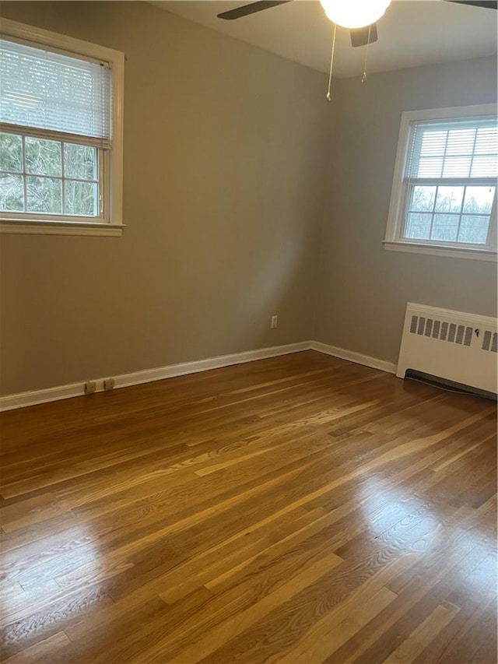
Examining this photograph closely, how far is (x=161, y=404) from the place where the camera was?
11.1 feet

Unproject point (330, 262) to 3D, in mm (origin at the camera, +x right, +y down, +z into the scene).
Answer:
(826, -704, 4879)

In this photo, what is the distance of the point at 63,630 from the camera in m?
1.54

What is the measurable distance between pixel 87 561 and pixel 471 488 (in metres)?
1.94

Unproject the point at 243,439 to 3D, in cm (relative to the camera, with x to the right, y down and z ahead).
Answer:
(-3, 66, 294)

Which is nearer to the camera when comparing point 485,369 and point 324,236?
point 485,369

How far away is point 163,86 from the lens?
3.37 meters

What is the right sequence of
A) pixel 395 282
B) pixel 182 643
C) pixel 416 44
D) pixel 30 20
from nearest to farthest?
1. pixel 182 643
2. pixel 30 20
3. pixel 416 44
4. pixel 395 282

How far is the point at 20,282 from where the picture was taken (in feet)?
9.79

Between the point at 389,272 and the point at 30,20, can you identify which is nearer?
the point at 30,20

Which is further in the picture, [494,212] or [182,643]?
[494,212]

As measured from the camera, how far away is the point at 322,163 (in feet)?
15.4

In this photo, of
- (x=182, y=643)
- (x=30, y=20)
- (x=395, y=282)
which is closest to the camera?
(x=182, y=643)

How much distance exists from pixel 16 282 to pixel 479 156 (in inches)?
139

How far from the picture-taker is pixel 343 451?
9.43 ft

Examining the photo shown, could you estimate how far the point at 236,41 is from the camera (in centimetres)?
369

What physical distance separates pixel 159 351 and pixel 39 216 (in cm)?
135

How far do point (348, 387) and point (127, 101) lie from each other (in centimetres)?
271

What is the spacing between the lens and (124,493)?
7.55ft

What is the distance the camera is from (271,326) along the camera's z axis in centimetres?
467

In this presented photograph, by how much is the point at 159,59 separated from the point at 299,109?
1.49m

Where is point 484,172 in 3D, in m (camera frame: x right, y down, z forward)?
(1.85, -1.26, 3.78)

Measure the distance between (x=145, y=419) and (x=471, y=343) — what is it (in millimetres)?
2646
